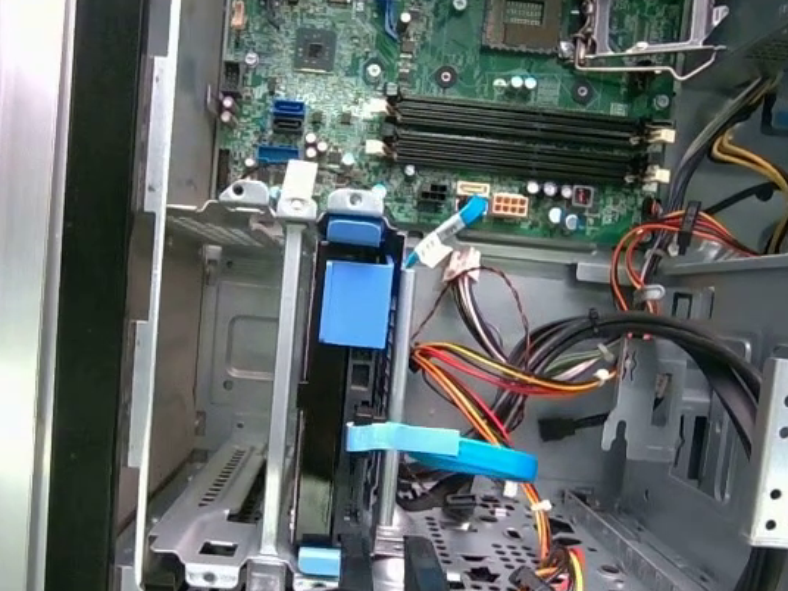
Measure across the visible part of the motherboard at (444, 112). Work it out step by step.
Real span ≈ 24.4 cm
Opposite edges: (218, 112), (669, 112)
Apparent span = 669 - 218 = 451 px
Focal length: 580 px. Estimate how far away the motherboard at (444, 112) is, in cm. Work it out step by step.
Depth = focal length · real span / apparent span = 580 · 24.4 / 451 = 31.4 cm
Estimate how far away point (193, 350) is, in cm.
31.6
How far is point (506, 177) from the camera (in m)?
0.315
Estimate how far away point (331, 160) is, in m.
0.313
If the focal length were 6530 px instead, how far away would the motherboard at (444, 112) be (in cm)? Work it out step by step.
Depth = focal length · real span / apparent span = 6530 · 24.4 / 451 = 353.3 cm
